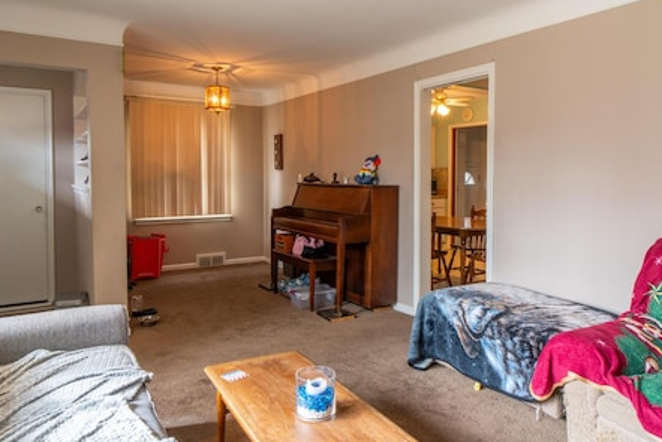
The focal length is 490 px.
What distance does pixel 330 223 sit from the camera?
14.7 ft

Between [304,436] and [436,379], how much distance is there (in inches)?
62.6

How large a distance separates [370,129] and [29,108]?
3.18 m

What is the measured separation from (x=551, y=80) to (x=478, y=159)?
13.4 feet

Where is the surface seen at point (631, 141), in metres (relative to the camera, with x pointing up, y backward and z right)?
(0.46, -2.72, 1.74)

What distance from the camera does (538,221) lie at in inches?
130

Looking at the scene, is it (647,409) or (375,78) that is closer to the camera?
(647,409)

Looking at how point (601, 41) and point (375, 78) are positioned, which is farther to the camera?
point (375, 78)

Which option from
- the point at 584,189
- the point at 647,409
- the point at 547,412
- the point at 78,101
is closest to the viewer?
the point at 647,409

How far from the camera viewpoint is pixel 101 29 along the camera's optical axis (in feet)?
12.2

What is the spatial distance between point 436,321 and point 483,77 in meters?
1.92

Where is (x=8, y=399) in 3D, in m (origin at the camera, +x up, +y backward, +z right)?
(-0.63, -1.82, -1.14)

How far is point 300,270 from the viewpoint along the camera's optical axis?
222 inches

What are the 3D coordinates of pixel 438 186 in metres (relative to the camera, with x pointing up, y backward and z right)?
(0.53, -7.23, 1.62)

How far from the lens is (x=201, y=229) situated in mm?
6636

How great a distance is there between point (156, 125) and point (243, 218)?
5.55ft

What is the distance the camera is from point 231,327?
406cm

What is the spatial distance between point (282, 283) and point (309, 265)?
852 mm

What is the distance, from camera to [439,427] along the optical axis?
8.15 feet

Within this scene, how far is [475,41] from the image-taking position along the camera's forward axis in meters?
3.65

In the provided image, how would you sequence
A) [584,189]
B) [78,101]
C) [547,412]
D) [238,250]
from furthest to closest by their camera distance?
1. [238,250]
2. [78,101]
3. [584,189]
4. [547,412]

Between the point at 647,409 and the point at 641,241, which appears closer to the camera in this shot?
the point at 647,409

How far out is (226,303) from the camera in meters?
4.79
